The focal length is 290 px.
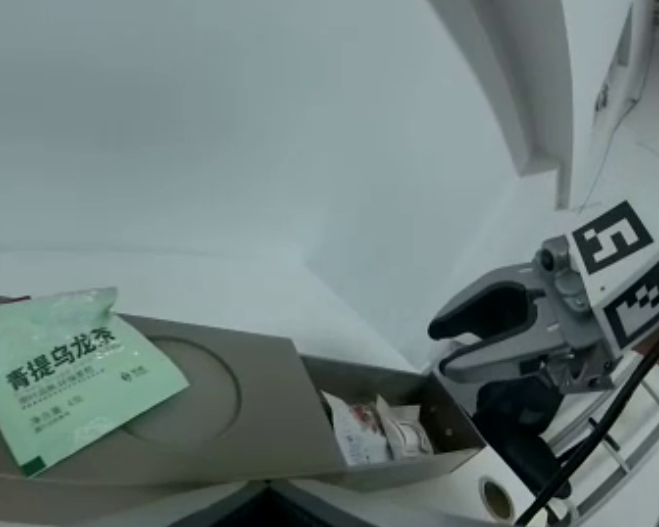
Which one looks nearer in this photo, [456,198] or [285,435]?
[285,435]

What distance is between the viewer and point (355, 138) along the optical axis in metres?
0.541

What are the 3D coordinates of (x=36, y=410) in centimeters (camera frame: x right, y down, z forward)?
(-12.2, 5.6, 7.5)

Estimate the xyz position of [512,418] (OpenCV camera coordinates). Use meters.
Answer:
(1.211, 0.898, 1.626)

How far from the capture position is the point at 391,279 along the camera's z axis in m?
0.906

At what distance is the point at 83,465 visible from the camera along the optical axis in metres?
0.073

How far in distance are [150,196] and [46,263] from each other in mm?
155

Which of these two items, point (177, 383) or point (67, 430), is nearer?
point (67, 430)

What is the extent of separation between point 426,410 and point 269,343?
23.0 centimetres

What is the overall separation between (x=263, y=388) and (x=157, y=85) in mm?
346

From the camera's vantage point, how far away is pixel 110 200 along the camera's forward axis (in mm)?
312

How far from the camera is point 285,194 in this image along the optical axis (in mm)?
502

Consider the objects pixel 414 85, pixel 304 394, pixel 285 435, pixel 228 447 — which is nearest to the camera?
pixel 228 447

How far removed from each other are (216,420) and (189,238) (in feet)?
1.140

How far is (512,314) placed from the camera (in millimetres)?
264

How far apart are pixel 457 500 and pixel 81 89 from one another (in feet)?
1.946

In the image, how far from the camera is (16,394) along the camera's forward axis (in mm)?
74

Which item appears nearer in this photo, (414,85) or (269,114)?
(269,114)

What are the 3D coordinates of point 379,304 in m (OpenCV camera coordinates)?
(0.158, 0.125, 0.937)

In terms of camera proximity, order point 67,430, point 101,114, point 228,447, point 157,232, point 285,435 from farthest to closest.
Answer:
1. point 157,232
2. point 101,114
3. point 285,435
4. point 228,447
5. point 67,430

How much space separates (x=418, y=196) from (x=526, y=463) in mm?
1825

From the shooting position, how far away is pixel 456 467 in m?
0.279

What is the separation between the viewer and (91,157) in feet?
0.901
